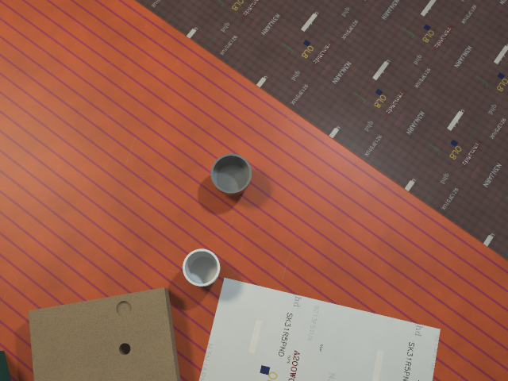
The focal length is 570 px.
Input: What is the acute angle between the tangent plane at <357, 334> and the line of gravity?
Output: About 90 deg
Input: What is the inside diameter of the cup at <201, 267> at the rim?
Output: About 1.7 inches
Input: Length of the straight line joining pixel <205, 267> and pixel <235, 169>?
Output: About 5.6 inches
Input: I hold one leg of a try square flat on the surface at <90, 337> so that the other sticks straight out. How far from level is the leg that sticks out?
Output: About 90 deg
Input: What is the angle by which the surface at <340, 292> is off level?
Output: About 0 deg
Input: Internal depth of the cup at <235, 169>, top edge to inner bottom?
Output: About 1.3 inches
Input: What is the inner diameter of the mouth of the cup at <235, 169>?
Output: About 1.9 inches
